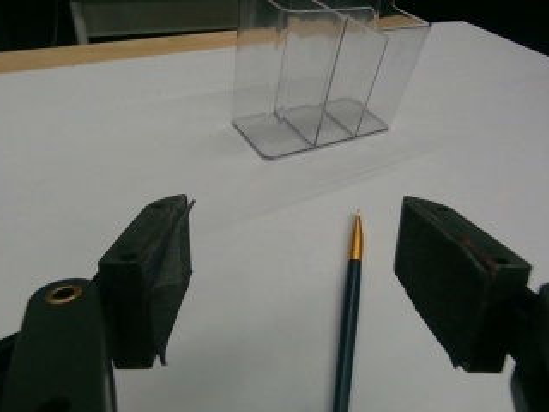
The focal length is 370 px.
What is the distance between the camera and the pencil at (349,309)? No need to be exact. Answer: 0.18 m.
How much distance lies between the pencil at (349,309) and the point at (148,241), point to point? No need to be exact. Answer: 0.13 m.
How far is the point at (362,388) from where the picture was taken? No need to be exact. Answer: 0.16 m.
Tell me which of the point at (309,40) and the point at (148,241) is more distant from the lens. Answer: The point at (309,40).
